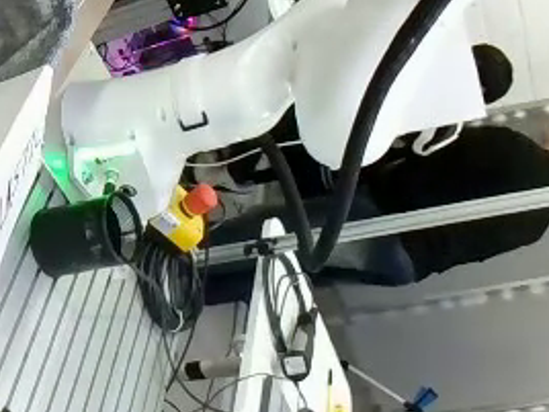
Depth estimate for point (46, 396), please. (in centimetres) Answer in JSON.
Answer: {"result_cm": 76.6}
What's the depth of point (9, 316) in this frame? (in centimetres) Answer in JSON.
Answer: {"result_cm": 73.6}
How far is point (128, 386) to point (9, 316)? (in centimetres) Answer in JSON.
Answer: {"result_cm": 26.1}
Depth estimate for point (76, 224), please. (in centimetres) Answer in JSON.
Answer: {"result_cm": 80.4}
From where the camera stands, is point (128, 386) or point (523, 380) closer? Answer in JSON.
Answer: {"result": "point (128, 386)"}
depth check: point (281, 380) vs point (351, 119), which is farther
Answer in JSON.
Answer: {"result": "point (281, 380)"}
